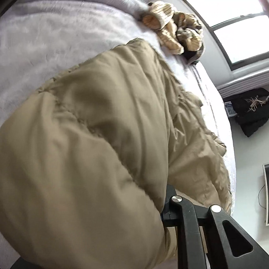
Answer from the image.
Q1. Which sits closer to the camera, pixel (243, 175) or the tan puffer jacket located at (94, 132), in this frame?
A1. The tan puffer jacket located at (94, 132)

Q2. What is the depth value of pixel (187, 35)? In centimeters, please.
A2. About 45.8 centimeters

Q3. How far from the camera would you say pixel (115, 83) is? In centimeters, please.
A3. About 8.0 centimeters

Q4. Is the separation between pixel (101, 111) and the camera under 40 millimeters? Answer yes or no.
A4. No

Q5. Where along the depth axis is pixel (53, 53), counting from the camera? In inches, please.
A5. About 5.5 inches

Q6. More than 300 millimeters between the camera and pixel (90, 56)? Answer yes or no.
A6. No

